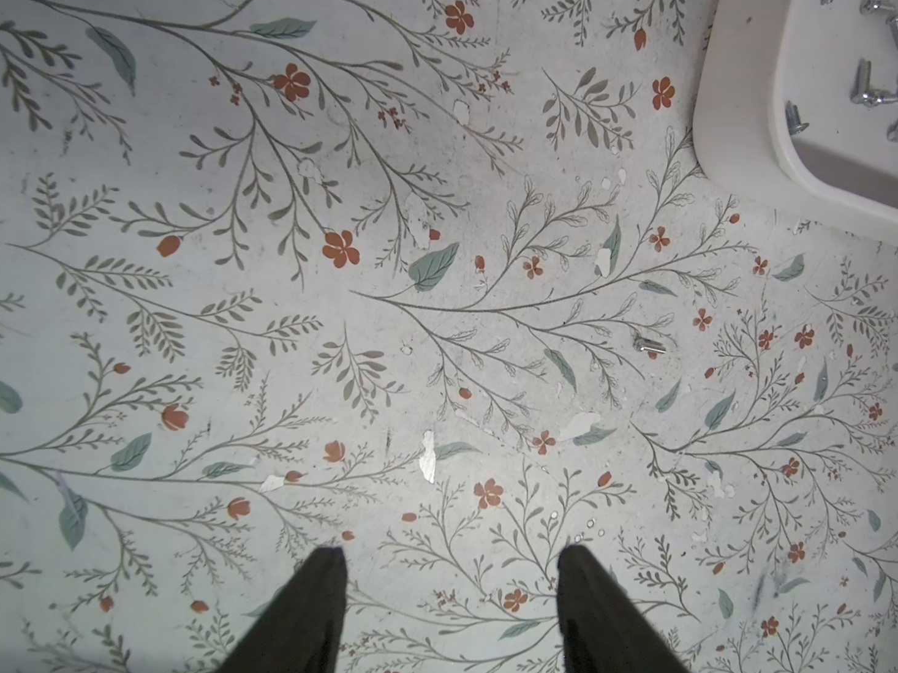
Query: how far left right up down to get on the small silver screw at (897,18)
Result: 10.9 in to the right / 5.4 in up.
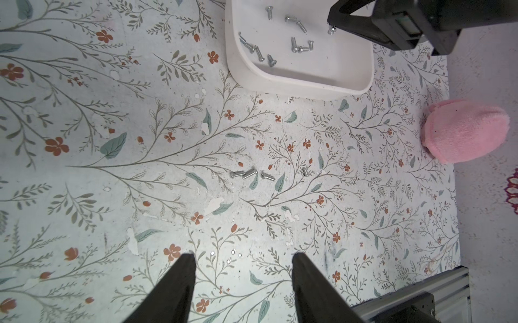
Query: how far left right up down to get on the screw at (272,62)
Result: 1.6 in to the right / 3.5 in up.
